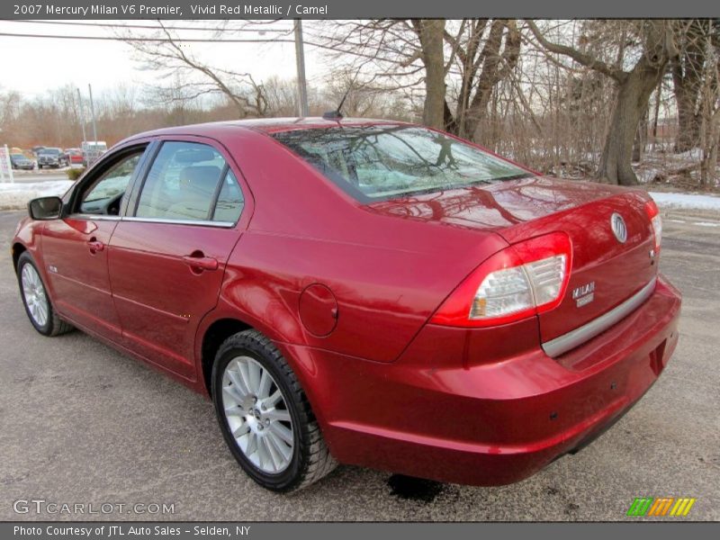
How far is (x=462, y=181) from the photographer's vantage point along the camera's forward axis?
265 cm

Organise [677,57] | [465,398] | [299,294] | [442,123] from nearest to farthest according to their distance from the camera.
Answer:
[465,398] → [299,294] → [677,57] → [442,123]

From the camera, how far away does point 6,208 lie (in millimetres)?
14805

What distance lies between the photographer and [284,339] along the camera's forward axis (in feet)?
7.11

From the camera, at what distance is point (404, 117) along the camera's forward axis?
71.2 feet

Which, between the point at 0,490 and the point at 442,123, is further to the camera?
the point at 442,123

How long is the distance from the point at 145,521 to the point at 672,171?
1577 cm

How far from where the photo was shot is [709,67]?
12766 millimetres

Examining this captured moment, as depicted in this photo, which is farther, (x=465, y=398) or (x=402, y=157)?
(x=402, y=157)

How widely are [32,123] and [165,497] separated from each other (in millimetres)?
84120

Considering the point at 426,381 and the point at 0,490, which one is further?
the point at 0,490

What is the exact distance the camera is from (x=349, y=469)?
2613 millimetres

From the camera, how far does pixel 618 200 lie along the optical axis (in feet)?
7.73

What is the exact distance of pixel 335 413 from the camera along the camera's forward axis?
2.09m

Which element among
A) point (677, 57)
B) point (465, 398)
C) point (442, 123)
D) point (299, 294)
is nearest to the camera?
point (465, 398)

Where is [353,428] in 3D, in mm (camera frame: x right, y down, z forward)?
(-25, 578, 2061)

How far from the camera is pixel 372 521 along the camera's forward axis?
7.45ft

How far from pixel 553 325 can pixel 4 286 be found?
6.43 m

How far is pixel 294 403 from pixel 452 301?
2.65 feet

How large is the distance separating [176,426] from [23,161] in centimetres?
5001

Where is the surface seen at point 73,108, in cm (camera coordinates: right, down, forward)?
(-3812, -2148, 7531)

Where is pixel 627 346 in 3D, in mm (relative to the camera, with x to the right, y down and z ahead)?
(1003, 285, 2121)

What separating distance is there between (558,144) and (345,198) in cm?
1532
